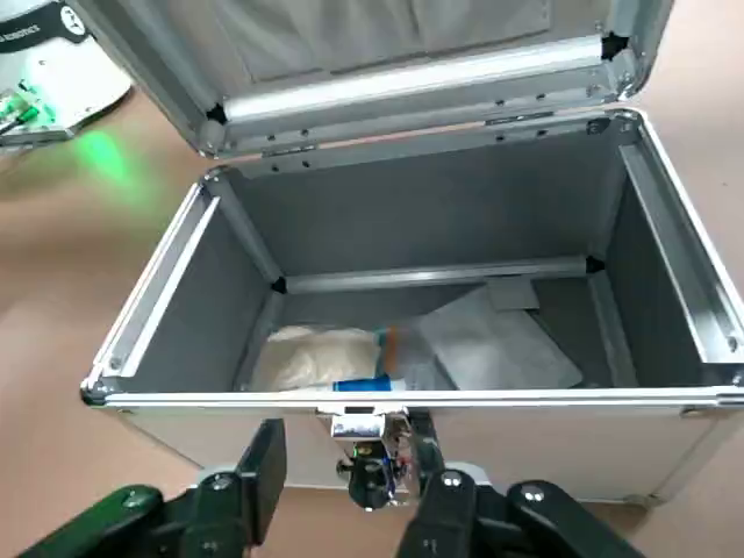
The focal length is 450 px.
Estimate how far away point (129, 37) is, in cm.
22.3
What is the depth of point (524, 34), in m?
0.234
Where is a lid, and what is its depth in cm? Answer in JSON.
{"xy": [251, 76], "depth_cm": 26.5}
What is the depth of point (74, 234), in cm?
49.8
